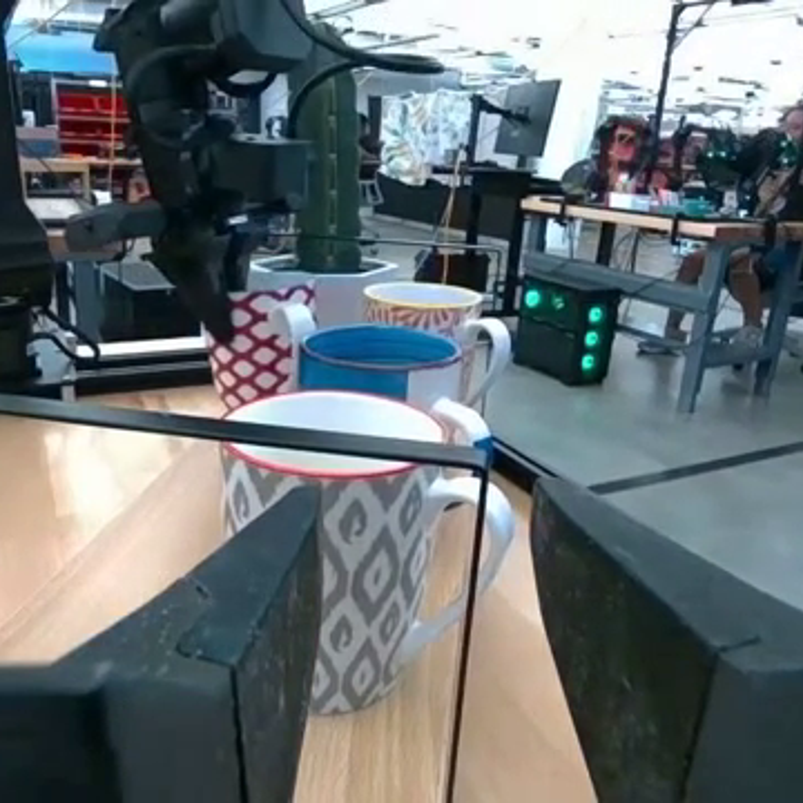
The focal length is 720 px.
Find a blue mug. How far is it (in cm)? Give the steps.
Position in the image: (342, 369)
Edges: (297, 349), (460, 376)
Size in the image = sqrt((460 - 297)^2 + (376 - 349)^2) = 165 px
True size ≈ 8.3 cm
Depth = focal length * true size / size in the image = 720 * 8.3 / 165 = 36.2 cm
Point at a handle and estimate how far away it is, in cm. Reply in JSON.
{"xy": [451, 491], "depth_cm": 25.4}
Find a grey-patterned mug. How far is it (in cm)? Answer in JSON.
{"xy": [387, 498], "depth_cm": 23.7}
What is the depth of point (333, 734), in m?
0.274
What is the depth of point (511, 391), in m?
3.340
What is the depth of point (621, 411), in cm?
314.0
